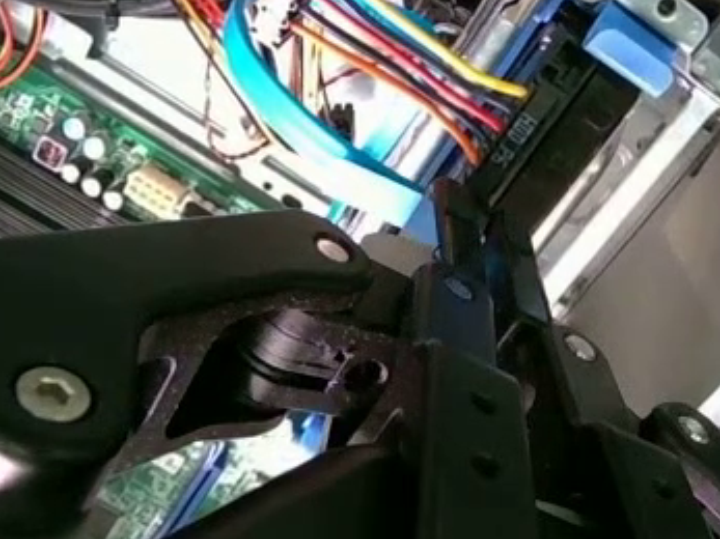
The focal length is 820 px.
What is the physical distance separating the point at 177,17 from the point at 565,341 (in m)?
0.187

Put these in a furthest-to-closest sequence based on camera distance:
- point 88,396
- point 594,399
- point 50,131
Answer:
point 50,131
point 594,399
point 88,396

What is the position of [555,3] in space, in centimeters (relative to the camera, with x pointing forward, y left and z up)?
(15.7, -3.7, 5.1)

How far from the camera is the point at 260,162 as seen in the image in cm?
32.2

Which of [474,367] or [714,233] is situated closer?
[474,367]

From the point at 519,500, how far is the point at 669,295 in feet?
0.649

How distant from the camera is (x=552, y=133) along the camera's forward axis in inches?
6.27

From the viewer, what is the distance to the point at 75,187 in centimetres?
32.2

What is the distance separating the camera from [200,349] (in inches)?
3.87

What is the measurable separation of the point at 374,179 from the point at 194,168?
0.173 meters

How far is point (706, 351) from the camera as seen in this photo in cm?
21.8

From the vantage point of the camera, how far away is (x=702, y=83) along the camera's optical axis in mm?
151

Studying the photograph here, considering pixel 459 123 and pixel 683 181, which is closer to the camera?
pixel 459 123

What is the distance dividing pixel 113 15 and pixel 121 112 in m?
0.069

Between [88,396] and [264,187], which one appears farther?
[264,187]

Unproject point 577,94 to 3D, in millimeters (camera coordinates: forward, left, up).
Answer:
(156, -42, 34)

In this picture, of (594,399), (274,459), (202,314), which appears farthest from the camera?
(274,459)

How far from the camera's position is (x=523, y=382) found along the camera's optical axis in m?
0.123

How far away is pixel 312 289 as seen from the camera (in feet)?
0.349

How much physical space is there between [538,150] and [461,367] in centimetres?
7.6

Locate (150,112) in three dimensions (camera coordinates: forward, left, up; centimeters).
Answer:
(32.1, 7.9, 5.9)

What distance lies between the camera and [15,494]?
6.9 cm

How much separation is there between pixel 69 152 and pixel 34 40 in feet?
0.141
